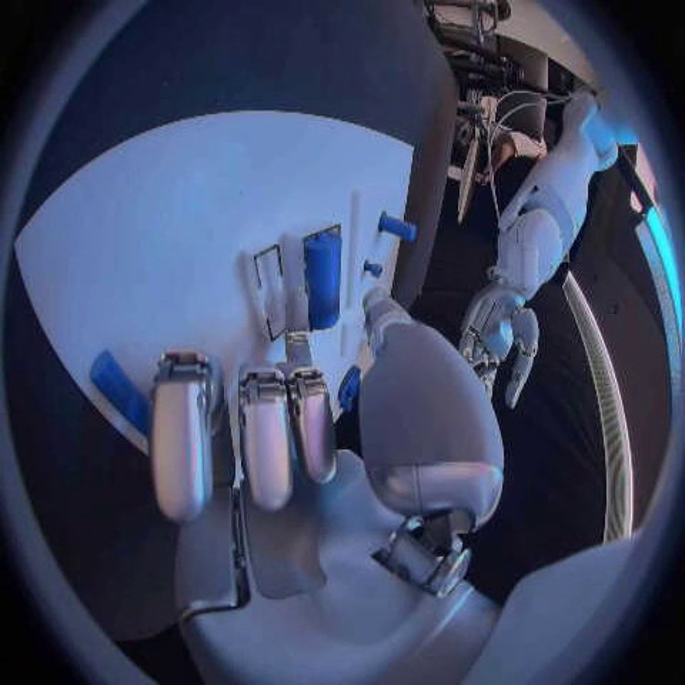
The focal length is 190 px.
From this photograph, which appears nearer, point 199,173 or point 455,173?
point 199,173

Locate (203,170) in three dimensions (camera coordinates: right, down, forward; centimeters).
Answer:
(-6.7, -6.9, 6.8)

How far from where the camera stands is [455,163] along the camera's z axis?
997 mm

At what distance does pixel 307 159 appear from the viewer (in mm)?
113

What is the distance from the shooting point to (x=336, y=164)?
13.4 cm

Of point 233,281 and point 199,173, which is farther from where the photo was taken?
point 233,281

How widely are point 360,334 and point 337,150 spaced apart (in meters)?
0.210

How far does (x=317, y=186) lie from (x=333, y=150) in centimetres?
3.0

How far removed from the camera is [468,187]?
100.0 cm

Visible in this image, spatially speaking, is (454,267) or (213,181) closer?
(213,181)

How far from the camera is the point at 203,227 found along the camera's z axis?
81mm

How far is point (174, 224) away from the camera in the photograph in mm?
68

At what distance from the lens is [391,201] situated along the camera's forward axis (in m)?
0.229

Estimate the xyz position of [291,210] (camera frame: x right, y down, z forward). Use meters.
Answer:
(-0.032, -0.074, 0.122)

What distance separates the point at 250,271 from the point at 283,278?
2.3 centimetres

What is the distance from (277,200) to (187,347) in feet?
0.308

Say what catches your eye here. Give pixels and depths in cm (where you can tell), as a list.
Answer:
- blue cylinder [324,278]: 13.6 cm
- blue peg [397,227]: 20.1 cm
- board [157,257]
- blue bar [119,390]

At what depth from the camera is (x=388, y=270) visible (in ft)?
1.012
